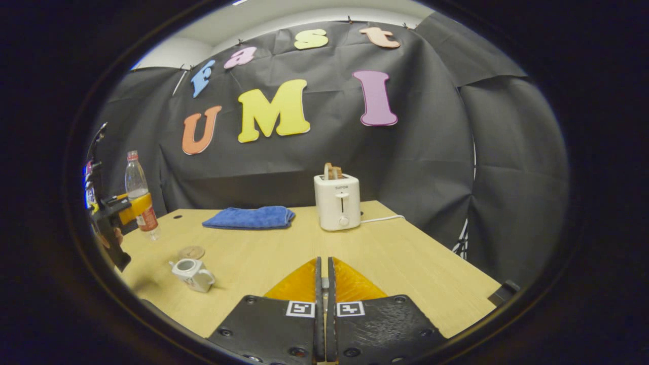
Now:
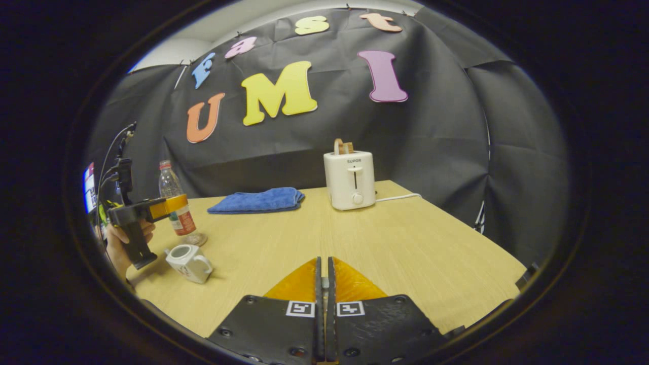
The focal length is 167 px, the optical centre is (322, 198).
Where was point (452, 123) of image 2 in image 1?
[439, 145]
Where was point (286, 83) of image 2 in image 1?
[281, 103]
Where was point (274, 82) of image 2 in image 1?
[269, 100]
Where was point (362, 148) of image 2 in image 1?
[351, 171]
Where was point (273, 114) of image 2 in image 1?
[267, 134]
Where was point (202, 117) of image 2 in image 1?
[198, 129]
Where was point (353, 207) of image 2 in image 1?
[339, 228]
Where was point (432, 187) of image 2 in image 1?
[416, 208]
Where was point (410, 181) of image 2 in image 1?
[396, 201]
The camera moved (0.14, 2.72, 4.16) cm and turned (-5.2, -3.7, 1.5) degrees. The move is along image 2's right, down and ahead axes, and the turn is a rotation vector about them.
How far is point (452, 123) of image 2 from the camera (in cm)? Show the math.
In image 1: (439, 145)
Lens distortion: too large to triangulate
Depth by eye: about 49.6 cm
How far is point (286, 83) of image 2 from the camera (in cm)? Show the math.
In image 1: (281, 103)
Lens distortion: too large to triangulate
Depth by eye: about 58.7 cm
